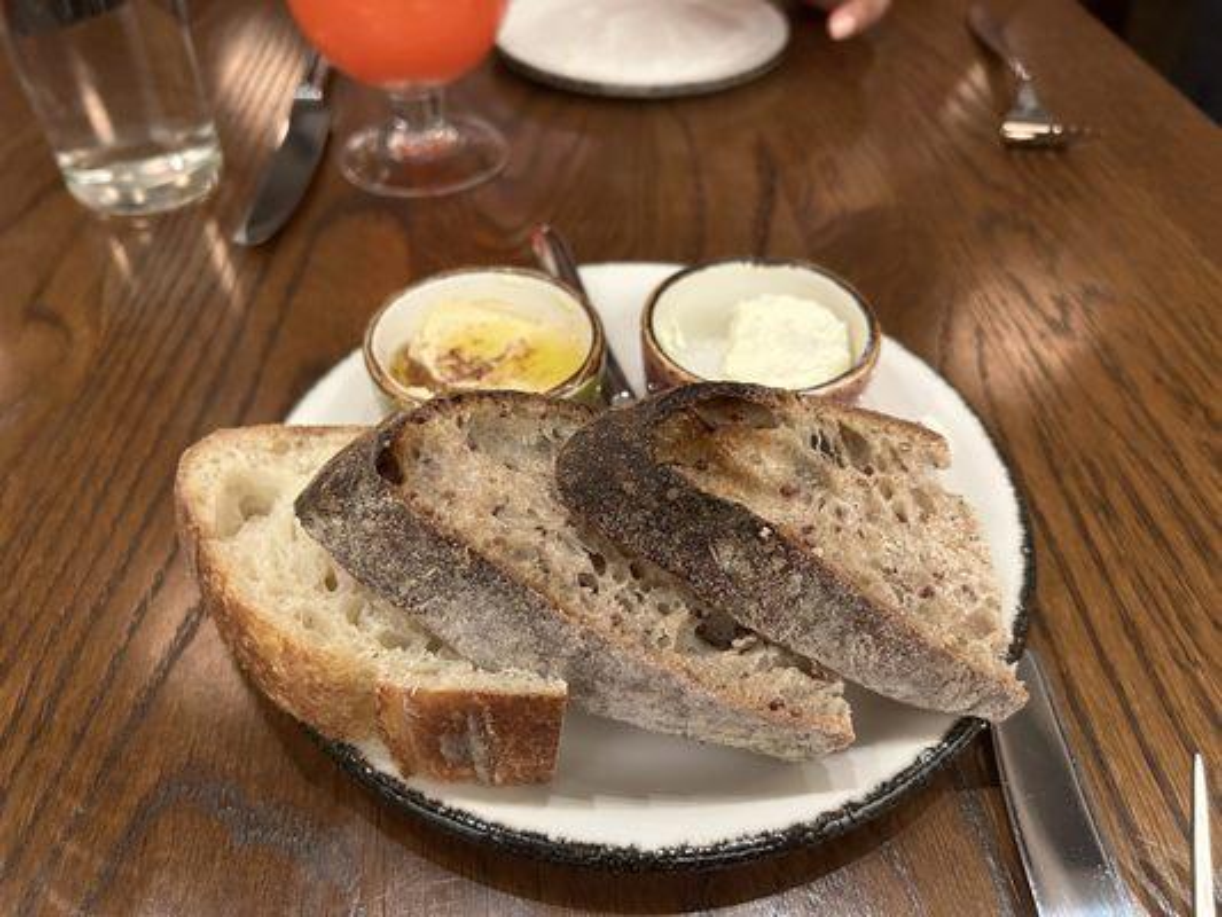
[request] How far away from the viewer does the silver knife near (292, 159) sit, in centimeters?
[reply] 68.6 cm.
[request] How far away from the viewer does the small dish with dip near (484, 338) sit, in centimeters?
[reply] 54.6 cm.
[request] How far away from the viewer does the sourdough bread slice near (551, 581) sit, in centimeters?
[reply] 43.0 cm.
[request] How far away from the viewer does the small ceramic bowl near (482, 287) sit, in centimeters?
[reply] 55.8 cm.
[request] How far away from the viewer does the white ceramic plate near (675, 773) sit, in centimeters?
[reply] 44.0 cm.
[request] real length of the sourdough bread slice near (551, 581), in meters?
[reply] 0.150 m.
